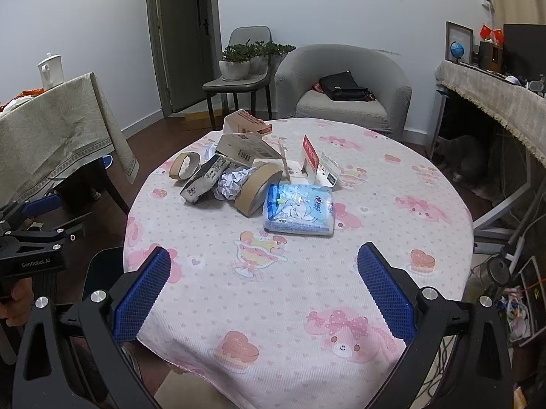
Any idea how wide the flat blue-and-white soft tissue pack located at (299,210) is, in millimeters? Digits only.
75
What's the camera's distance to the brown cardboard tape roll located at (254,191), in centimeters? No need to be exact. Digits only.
26
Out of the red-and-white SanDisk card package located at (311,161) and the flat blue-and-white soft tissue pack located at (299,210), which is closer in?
flat blue-and-white soft tissue pack
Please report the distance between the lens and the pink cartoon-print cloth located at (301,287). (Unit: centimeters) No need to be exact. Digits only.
19
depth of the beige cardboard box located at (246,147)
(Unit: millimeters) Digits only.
291
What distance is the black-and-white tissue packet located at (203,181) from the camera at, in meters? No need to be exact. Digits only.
0.26
